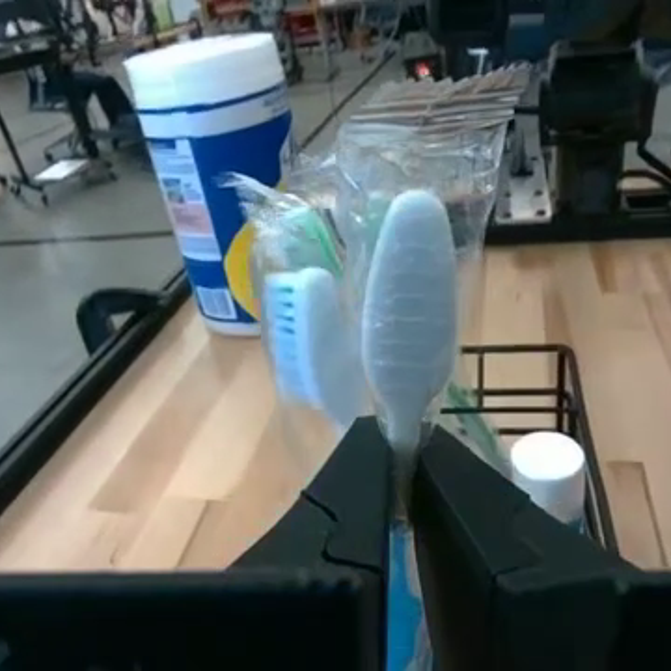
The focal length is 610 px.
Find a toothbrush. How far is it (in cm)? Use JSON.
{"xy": [407, 328], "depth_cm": 9.6}
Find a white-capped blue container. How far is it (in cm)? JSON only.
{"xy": [209, 82], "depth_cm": 42.6}
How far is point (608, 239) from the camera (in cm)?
59.1
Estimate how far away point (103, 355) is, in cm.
51.7
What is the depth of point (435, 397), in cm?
9.8
